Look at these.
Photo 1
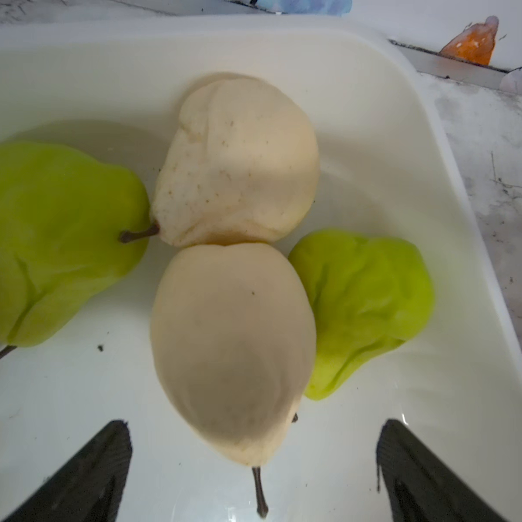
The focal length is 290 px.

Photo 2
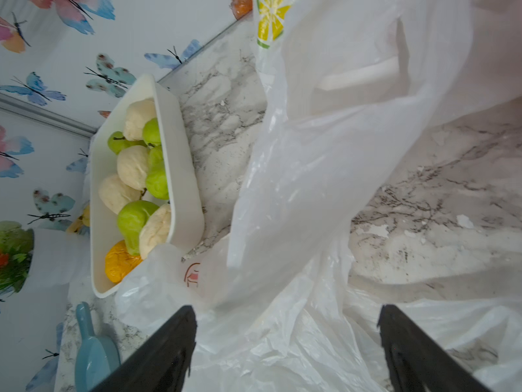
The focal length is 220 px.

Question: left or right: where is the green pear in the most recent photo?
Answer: left

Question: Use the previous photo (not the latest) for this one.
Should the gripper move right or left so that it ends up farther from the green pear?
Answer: right

